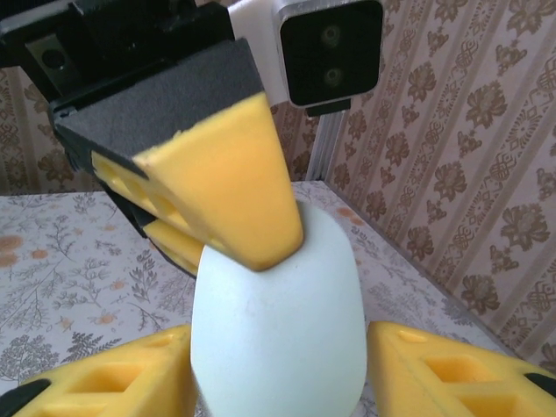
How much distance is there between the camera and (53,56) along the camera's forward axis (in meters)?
0.106

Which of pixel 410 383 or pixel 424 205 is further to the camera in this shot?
pixel 424 205

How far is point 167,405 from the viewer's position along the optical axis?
0.067 m

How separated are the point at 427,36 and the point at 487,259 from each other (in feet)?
1.351

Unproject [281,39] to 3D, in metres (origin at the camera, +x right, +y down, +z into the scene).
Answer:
(0.002, -0.065, 0.131)

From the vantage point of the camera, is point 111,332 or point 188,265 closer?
point 188,265

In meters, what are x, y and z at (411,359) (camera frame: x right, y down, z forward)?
(0.027, 0.031, 0.068)

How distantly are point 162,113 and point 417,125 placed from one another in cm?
66.0

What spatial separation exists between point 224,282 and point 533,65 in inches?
22.84

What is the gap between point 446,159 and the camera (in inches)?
23.78

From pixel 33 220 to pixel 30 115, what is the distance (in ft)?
0.666

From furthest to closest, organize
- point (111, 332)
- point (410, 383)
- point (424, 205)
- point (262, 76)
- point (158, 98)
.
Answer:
1. point (424, 205)
2. point (111, 332)
3. point (262, 76)
4. point (158, 98)
5. point (410, 383)

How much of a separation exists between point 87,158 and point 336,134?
82.6cm

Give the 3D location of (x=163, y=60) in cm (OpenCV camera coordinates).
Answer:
(-3.8, -4.9, 11.3)

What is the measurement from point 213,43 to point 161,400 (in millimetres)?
109

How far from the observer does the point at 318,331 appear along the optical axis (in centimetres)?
7.5

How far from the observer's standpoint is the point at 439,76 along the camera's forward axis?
23.84 inches

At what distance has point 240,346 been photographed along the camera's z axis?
0.074 meters

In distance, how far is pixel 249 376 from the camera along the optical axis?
2.83 inches

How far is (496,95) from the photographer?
519 millimetres

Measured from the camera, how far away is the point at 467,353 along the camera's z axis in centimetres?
7.1

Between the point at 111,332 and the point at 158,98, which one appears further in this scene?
the point at 111,332

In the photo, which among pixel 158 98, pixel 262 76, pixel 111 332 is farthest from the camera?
pixel 111 332
